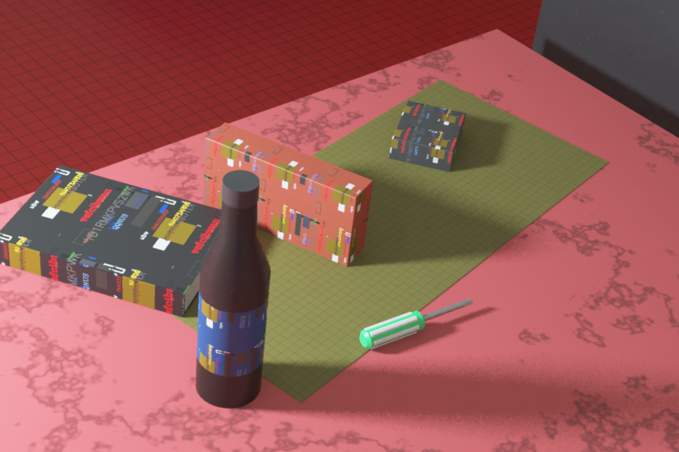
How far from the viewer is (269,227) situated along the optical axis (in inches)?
52.22

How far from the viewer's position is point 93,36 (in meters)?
3.107

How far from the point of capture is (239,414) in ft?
3.685

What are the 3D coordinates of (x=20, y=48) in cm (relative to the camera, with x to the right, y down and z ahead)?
(-76.8, -42.9, 302.8)

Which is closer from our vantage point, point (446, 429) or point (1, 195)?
point (446, 429)

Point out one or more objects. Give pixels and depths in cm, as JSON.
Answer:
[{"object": "box", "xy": [293, 193], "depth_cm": 128.5}]

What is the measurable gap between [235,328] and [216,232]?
8.90 inches

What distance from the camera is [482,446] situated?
1.121 meters

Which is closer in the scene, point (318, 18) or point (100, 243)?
point (100, 243)

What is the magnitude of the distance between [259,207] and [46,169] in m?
1.439

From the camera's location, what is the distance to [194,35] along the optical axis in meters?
3.159

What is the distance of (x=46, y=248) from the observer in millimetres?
1230

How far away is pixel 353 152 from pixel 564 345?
1.217ft

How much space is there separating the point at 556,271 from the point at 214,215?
0.365m

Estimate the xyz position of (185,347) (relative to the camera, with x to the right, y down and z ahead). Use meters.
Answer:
(-0.145, 0.114, 1.184)

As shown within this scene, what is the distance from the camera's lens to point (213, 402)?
112.6cm

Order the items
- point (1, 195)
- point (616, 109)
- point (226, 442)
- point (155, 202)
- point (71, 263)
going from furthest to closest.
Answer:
1. point (1, 195)
2. point (616, 109)
3. point (155, 202)
4. point (71, 263)
5. point (226, 442)

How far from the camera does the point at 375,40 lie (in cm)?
323.2
